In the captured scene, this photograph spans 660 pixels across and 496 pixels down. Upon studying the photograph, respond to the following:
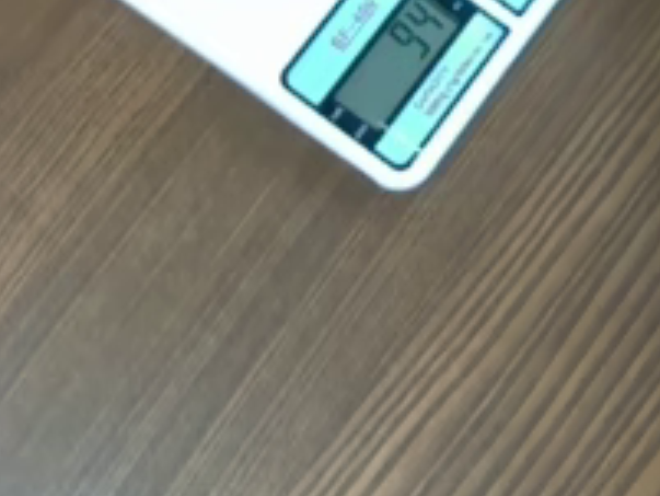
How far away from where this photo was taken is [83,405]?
1.277ft

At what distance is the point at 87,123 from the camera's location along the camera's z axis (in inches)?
15.95

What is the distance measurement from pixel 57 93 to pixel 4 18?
35 millimetres

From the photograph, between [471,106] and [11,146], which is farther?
[11,146]

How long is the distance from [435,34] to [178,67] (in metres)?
0.096

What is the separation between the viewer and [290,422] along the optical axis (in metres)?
0.384

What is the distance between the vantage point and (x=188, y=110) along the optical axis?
1.323ft

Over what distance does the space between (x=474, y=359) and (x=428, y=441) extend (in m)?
0.033

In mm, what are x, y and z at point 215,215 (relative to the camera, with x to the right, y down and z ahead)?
(-39, -12, 397)

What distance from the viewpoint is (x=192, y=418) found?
38.6 centimetres

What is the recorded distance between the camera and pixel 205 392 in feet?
1.271

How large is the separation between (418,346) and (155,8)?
0.151m

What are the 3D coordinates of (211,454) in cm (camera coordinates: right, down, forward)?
(-3.9, 7.2, 38.4)

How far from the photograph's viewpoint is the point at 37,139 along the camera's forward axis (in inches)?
15.95

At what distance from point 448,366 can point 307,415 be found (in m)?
0.053

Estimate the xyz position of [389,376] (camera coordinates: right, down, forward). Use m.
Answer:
(0.023, 0.046, 0.384)

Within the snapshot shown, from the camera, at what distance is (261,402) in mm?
385

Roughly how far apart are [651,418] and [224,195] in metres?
0.175

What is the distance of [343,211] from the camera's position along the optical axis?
1.292 feet
